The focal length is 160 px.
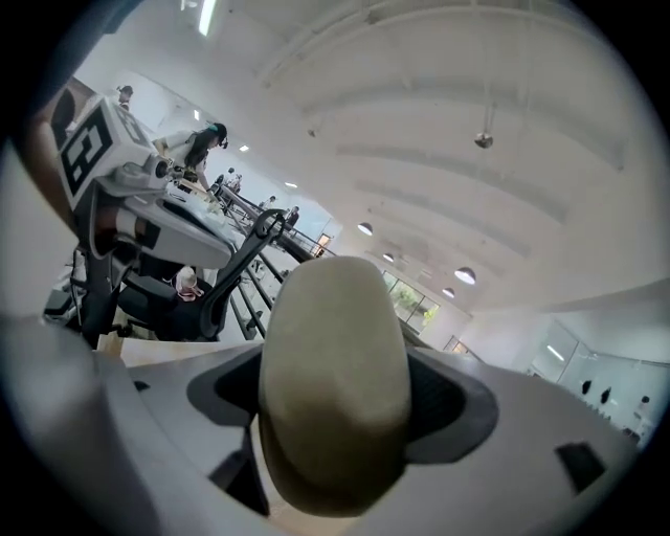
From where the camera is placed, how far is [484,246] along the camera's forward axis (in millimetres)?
3530

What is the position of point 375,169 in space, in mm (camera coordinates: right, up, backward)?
(1075, 2854, -3991)

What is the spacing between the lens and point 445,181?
2.856m

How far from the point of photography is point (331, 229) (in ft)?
21.664

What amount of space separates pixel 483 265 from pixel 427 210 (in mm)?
2710

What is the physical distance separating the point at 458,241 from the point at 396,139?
3.566 meters

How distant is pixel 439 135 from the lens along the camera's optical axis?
6.509 ft

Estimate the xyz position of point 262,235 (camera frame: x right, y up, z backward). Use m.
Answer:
(-0.338, 0.153, -0.659)

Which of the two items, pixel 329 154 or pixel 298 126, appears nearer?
pixel 298 126

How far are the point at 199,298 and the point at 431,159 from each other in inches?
164.15

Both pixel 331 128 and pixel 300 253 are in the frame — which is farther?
pixel 331 128

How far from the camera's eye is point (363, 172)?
4.425 metres

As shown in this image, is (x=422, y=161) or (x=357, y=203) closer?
(x=422, y=161)

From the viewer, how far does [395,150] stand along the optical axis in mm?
2970

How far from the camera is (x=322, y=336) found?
79mm

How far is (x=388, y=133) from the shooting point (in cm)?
261.1

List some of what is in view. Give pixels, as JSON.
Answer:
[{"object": "case", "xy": [335, 388]}]

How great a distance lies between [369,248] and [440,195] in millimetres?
3871
